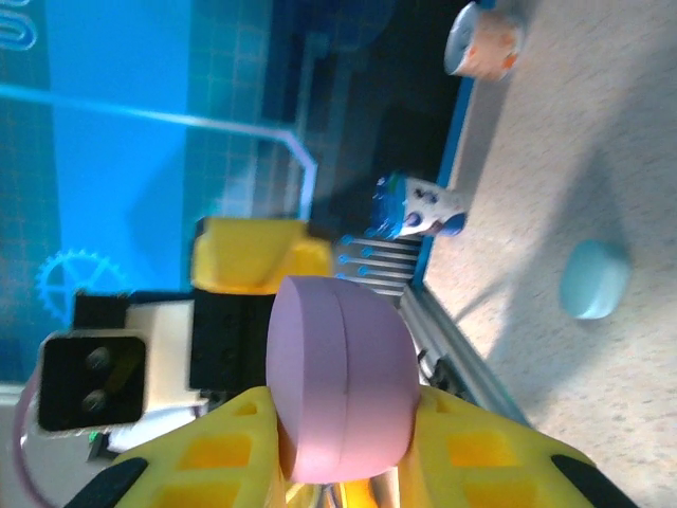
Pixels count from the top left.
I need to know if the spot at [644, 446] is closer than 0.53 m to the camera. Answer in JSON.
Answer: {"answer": true}
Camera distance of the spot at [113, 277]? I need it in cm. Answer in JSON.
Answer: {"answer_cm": 70.9}
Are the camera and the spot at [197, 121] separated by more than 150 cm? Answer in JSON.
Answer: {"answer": false}
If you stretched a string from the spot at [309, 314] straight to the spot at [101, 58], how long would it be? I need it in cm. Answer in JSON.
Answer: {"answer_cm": 67.9}
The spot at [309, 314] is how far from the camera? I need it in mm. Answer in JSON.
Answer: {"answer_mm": 78}
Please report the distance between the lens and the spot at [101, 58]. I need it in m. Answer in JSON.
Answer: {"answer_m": 0.587}
